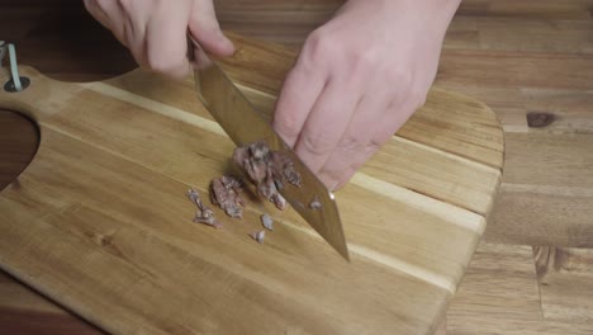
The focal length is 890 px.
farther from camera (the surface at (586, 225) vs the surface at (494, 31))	surface at (494, 31)
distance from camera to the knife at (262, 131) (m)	0.60
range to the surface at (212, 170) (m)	0.65
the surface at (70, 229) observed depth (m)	0.62
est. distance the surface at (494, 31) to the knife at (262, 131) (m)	0.34
